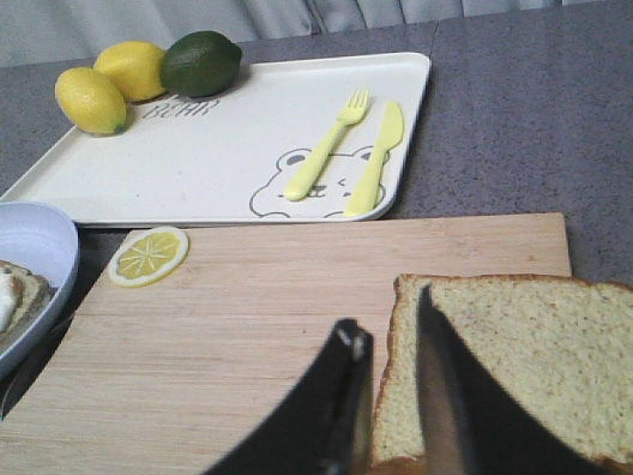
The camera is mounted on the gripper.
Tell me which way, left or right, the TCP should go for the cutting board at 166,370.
From what I can see, left.
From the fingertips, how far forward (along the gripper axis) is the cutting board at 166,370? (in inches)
I'd say 7.8in.
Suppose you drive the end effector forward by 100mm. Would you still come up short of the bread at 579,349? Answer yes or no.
Yes.
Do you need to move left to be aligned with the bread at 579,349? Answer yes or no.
No.
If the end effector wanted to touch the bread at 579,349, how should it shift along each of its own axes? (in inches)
It's 3.8in right, 4.1in down and 6.0in forward in the gripper's frame.
